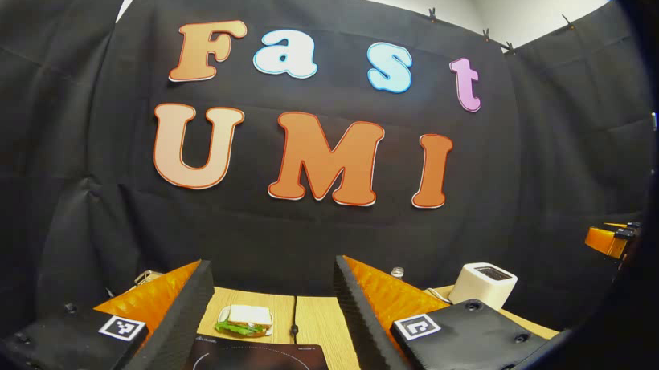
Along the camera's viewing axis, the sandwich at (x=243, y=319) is five hundred fourteen millimetres out.
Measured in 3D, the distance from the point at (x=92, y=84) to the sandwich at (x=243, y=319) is nine hundred seventy-nine millimetres.
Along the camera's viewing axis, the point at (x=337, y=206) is eight hundred sixty-eight millimetres out.
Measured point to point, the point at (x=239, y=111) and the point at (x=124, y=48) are five hundred seventy-one millimetres apart.
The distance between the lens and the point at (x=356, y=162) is eight hundred sixty-four millimetres.
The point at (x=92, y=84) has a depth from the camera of five hundred thirty-six millimetres.
